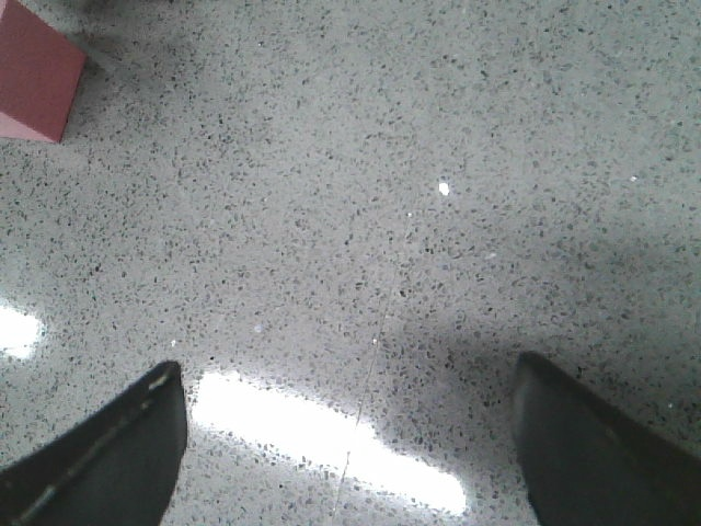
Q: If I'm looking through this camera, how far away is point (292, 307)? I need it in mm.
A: 272 mm
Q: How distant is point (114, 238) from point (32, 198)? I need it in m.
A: 0.066 m
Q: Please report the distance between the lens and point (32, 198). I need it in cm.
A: 32.7 cm
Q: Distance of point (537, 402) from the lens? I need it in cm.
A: 10.2 cm
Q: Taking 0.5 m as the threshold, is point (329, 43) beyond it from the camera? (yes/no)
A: no
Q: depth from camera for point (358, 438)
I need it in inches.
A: 9.8 in
